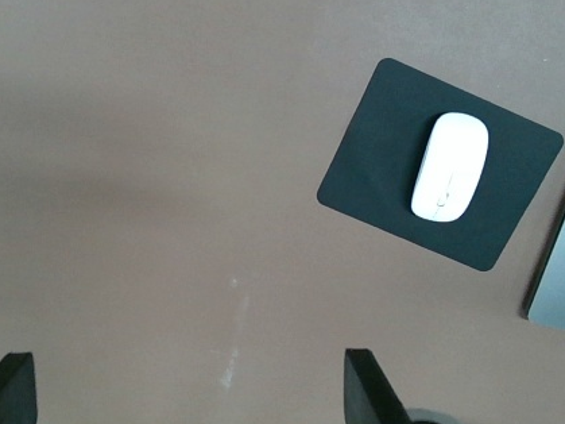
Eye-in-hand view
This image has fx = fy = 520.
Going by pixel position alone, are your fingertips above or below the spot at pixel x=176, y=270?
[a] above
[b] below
b
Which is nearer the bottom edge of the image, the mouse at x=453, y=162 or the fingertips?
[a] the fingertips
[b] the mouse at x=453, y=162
a
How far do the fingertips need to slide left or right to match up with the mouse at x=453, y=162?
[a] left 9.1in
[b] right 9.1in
b
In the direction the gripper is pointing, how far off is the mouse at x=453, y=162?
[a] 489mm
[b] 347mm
b
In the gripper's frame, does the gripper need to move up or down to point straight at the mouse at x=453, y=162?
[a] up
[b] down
a
